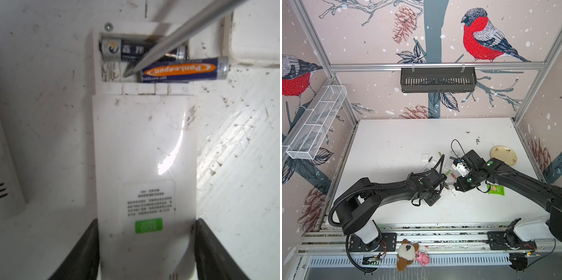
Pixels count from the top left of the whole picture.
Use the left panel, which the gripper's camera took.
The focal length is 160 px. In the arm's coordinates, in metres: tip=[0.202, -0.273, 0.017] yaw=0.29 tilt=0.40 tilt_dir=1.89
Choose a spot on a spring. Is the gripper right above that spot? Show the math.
Spring: at (109, 73)
Spot straight below the gripper: (146, 227)
Offset right in the image ≈ -0.019 m
Offset up in the image ≈ 0.083 m
Image right, in the arm's axes = (cos(yaw), sin(yaw)) = (cos(0.29), sin(0.29)) = (0.958, 0.286)
Image up, in the arm's axes = (-sin(yaw), cos(yaw)) = (-0.286, 0.958)
Move = offset right · image right + offset up · image up = -0.019 · (0.958, 0.286) + 0.083 · (-0.286, 0.958) = (-0.042, 0.074) m
Goal = tip + move = (0.202, -0.273) + (-0.042, 0.074) = (0.160, -0.199) m
Distance to move = √((-0.042)² + 0.074²) = 0.085 m
Lined up (within 0.02 m)? 0.085 ≥ 0.02, so no
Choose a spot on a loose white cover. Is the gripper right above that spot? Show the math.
Loose white cover: at (256, 36)
Spot straight below the gripper: (146, 227)
Offset right in the image ≈ 0.063 m
Offset up in the image ≈ 0.103 m
Image right, in the arm's axes = (cos(yaw), sin(yaw)) = (cos(0.29), sin(0.29)) = (0.958, 0.286)
Image up, in the arm's axes = (-sin(yaw), cos(yaw)) = (-0.286, 0.958)
Move = offset right · image right + offset up · image up = 0.063 · (0.958, 0.286) + 0.103 · (-0.286, 0.958) = (0.031, 0.117) m
Goal = tip + move = (0.202, -0.273) + (0.031, 0.117) = (0.233, -0.156) m
Distance to move = √(0.031² + 0.117²) = 0.121 m
Lined up (within 0.02 m)? 0.121 ≥ 0.02, so no
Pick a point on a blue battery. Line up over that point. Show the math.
Blue battery: at (181, 70)
Spot straight below the gripper: (146, 227)
Offset right in the image ≈ 0.018 m
Offset up in the image ≈ 0.081 m
Image right, in the arm's axes = (cos(yaw), sin(yaw)) = (cos(0.29), sin(0.29)) = (0.958, 0.286)
Image up, in the arm's axes = (-sin(yaw), cos(yaw)) = (-0.286, 0.958)
Move = offset right · image right + offset up · image up = 0.018 · (0.958, 0.286) + 0.081 · (-0.286, 0.958) = (-0.006, 0.083) m
Goal = tip + move = (0.202, -0.273) + (-0.006, 0.083) = (0.196, -0.190) m
Distance to move = √((-0.006)² + 0.083²) = 0.083 m
Lined up before moving (within 0.02 m)? 0.083 ≥ 0.02, so no
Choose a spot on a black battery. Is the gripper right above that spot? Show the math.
Black battery: at (119, 50)
Spot straight below the gripper: (146, 227)
Offset right in the image ≈ -0.013 m
Offset up in the image ≈ 0.092 m
Image right, in the arm's axes = (cos(yaw), sin(yaw)) = (cos(0.29), sin(0.29)) = (0.958, 0.286)
Image up, in the arm's axes = (-sin(yaw), cos(yaw)) = (-0.286, 0.958)
Move = offset right · image right + offset up · image up = -0.013 · (0.958, 0.286) + 0.092 · (-0.286, 0.958) = (-0.039, 0.084) m
Goal = tip + move = (0.202, -0.273) + (-0.039, 0.084) = (0.163, -0.189) m
Distance to move = √((-0.039)² + 0.084²) = 0.093 m
Lined up (within 0.02 m)? 0.093 ≥ 0.02, so no
